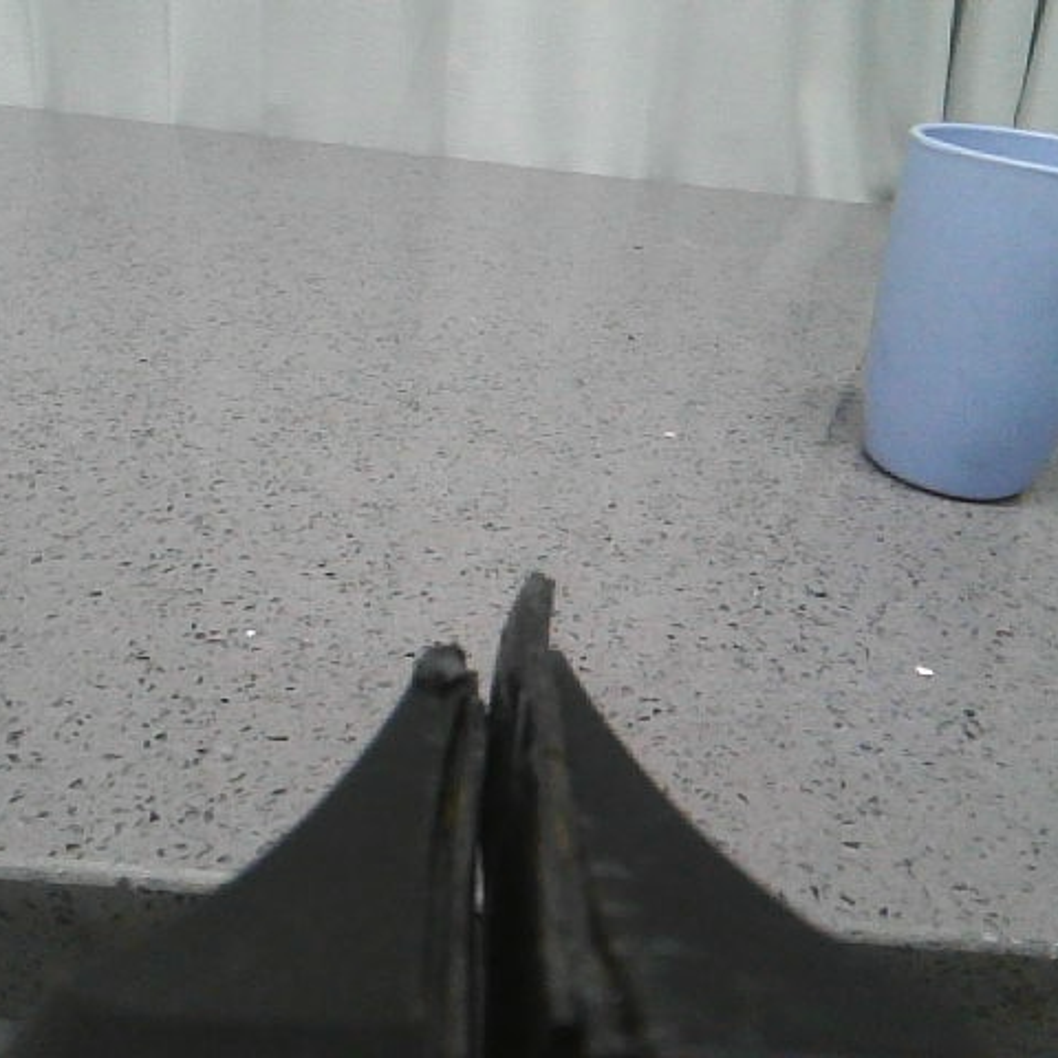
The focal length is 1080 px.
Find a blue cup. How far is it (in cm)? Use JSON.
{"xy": [1028, 236], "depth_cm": 30.1}
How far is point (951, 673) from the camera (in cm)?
26.5
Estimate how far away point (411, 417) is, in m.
0.37
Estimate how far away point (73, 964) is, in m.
0.19
